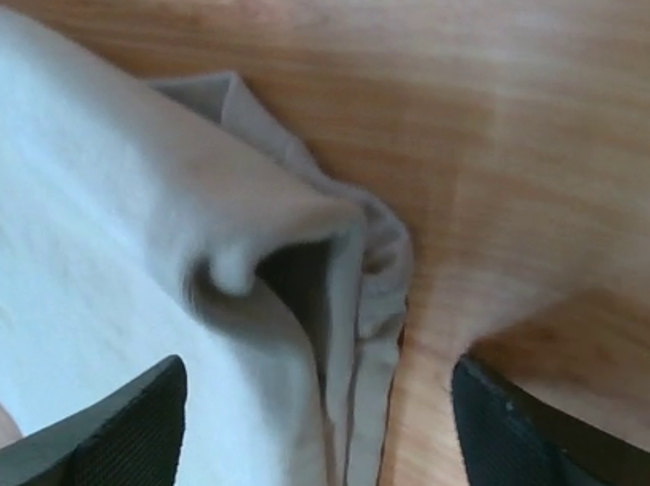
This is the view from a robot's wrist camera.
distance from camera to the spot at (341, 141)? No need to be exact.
Around 14 centimetres

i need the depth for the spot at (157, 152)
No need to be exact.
Around 12 centimetres

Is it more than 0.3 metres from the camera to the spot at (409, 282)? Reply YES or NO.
NO

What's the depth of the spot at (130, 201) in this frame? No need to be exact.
Around 12 centimetres

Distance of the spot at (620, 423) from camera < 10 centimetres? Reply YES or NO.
NO

